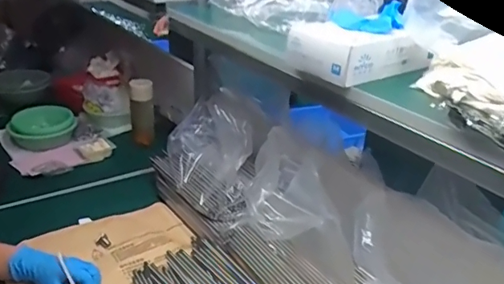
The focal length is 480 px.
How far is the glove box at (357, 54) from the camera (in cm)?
73.3
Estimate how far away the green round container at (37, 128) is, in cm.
139.6
